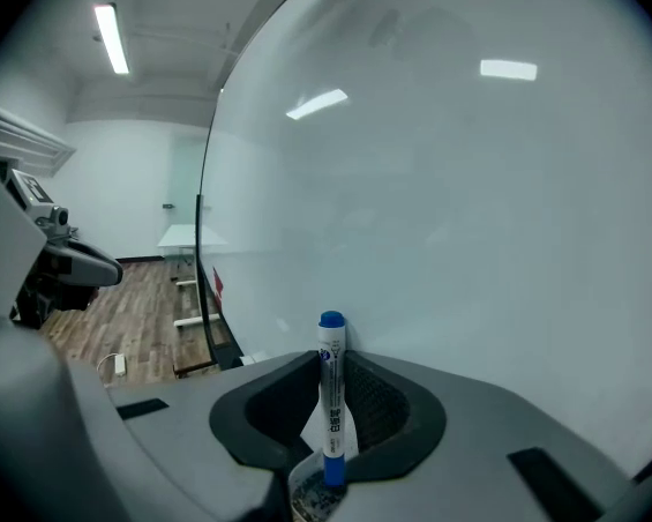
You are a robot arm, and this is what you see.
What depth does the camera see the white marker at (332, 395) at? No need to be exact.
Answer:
The estimated depth of the white marker at (332, 395) from the camera is 10 centimetres.
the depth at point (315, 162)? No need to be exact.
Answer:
The estimated depth of point (315, 162) from the camera is 11 centimetres.
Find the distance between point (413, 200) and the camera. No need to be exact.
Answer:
The z-distance from the camera to point (413, 200) is 6 centimetres.
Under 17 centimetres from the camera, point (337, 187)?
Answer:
yes
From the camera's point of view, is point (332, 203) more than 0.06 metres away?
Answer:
yes
